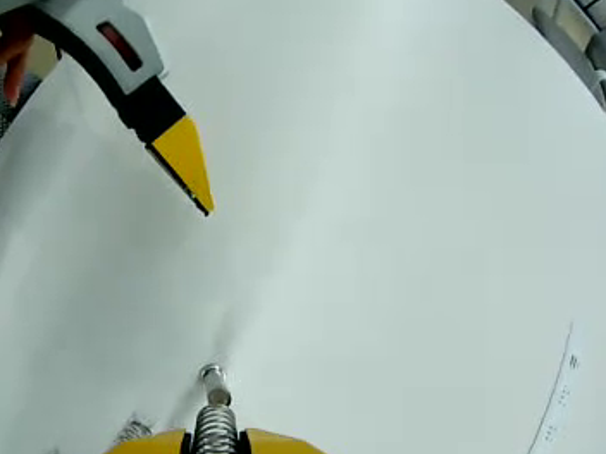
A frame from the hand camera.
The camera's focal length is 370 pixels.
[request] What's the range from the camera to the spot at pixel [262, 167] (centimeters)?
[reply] It's 25.3 cm away.
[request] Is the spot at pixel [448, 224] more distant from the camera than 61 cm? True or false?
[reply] False
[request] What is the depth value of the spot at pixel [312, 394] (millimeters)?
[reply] 230 mm, roughly.
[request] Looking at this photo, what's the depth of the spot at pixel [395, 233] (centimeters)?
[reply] Approximately 27.5 cm.
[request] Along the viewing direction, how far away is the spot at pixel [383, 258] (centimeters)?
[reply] Somewhere near 26.7 cm.
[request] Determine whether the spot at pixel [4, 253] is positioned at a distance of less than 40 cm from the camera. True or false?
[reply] True
